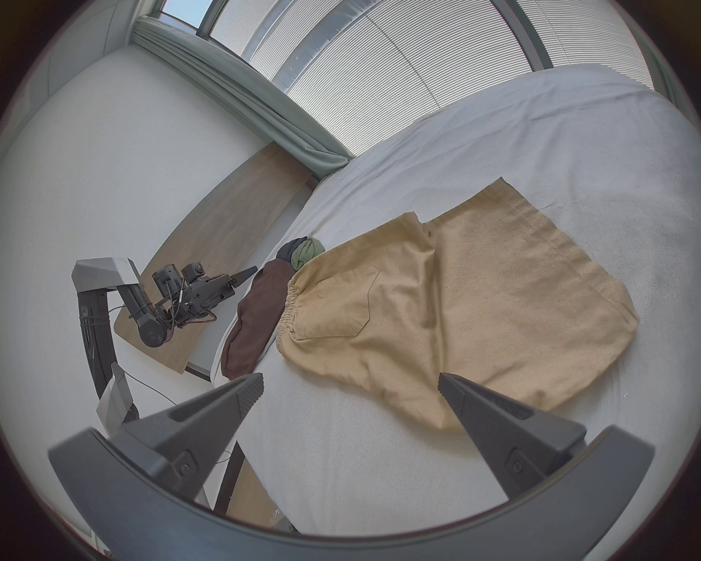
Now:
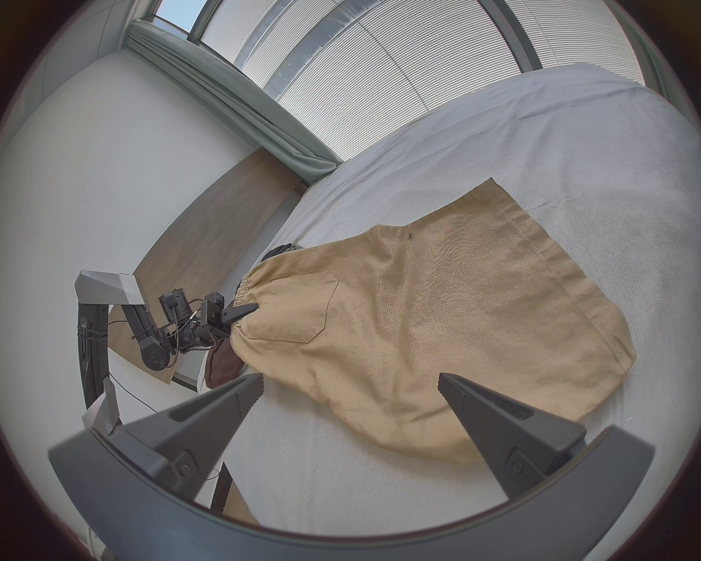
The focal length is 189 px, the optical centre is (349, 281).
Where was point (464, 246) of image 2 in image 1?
[479, 241]
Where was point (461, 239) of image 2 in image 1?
[476, 234]
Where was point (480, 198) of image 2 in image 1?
[492, 195]
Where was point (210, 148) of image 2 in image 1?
[222, 142]
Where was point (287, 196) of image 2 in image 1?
[298, 190]
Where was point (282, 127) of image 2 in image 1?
[294, 122]
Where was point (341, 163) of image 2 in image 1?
[352, 158]
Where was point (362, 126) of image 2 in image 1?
[373, 122]
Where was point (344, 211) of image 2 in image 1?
[360, 206]
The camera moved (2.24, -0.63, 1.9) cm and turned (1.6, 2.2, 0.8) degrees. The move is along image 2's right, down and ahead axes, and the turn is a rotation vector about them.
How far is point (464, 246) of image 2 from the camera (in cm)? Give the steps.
Same point in image 1: (479, 241)
Lens distortion: too large to triangulate
Estimated depth ≈ 19.0 cm
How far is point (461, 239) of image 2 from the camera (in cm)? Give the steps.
Same point in image 1: (476, 234)
Lens distortion: too large to triangulate
Estimated depth ≈ 19.5 cm
